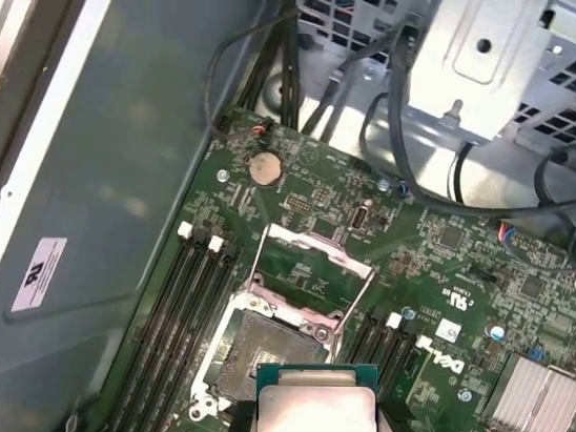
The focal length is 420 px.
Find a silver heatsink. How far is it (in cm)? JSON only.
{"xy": [534, 402], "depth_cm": 24.7}
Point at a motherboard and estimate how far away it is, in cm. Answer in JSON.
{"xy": [296, 260], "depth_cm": 26.5}
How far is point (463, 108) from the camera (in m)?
0.178
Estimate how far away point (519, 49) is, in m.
0.176
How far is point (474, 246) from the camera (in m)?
0.260
